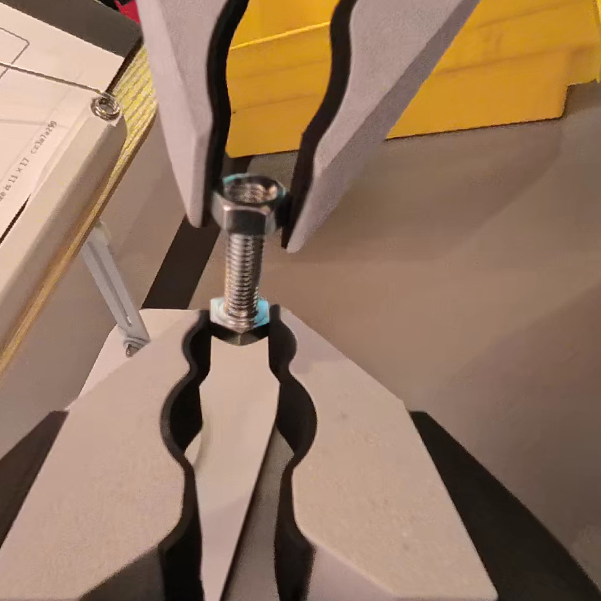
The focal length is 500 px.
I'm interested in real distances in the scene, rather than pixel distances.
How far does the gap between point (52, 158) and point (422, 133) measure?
0.288 meters

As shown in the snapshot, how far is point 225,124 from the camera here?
113 mm

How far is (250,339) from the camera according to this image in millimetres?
139

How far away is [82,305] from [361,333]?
0.261 metres

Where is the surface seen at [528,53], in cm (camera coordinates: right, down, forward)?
(13.1, -14.1, 33.6)

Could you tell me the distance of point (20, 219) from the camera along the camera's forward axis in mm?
175

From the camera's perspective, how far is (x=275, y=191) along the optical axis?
0.397ft

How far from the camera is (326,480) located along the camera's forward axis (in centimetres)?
7.7

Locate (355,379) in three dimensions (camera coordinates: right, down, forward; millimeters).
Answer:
(11, 18, 103)

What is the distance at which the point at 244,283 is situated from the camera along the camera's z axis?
0.129m

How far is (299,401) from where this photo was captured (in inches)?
3.83

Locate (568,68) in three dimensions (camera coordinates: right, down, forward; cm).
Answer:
(15.5, -13.2, 34.0)

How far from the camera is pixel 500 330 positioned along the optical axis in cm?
29.0

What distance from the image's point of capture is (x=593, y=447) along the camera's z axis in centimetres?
24.0
